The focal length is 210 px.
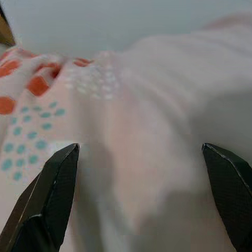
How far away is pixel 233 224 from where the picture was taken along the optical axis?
82 millimetres

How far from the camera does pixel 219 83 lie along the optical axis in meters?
0.141

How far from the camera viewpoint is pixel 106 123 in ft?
0.433

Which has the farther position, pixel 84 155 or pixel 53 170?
pixel 84 155

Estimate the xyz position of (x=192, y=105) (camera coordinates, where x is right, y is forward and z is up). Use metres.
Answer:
(0.042, 0.136, 0.013)

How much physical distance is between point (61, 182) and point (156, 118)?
0.069 metres

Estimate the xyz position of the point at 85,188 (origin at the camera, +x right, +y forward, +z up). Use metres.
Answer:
(-0.021, 0.107, -0.031)

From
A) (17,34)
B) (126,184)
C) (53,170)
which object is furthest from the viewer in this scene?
(17,34)

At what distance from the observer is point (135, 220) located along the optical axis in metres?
0.098

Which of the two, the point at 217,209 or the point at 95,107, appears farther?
the point at 95,107

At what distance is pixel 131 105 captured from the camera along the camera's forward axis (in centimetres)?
13.9

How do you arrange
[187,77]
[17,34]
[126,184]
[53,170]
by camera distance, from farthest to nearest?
[17,34] > [187,77] > [126,184] > [53,170]

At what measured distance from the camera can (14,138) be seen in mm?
128

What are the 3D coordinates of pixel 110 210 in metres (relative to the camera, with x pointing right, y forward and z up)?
(-0.007, 0.101, -0.040)

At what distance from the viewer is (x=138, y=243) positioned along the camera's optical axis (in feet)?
0.307

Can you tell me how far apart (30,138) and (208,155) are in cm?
10.0

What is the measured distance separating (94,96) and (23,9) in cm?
25.4

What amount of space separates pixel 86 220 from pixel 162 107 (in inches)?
3.09

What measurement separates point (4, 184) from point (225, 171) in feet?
0.349

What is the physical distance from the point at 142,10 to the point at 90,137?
21.3cm

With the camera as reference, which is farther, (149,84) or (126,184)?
(149,84)

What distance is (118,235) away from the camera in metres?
0.095

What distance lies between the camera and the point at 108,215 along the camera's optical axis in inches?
3.93
